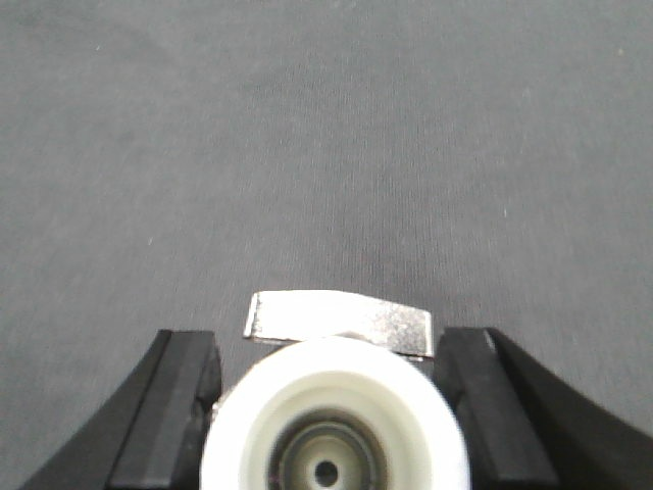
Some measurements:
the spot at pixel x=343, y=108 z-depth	436 mm
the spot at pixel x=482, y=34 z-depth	472 mm
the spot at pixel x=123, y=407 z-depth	81 mm
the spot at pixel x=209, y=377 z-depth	97 mm
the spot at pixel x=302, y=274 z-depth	346 mm
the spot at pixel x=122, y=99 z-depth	456 mm
